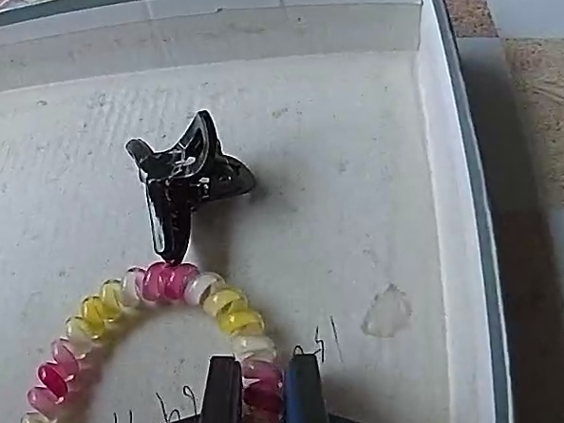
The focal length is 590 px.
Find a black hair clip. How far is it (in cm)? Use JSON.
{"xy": [190, 174], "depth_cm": 14.7}
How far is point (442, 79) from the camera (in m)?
0.137
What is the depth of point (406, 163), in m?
0.156
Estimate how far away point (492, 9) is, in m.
0.182
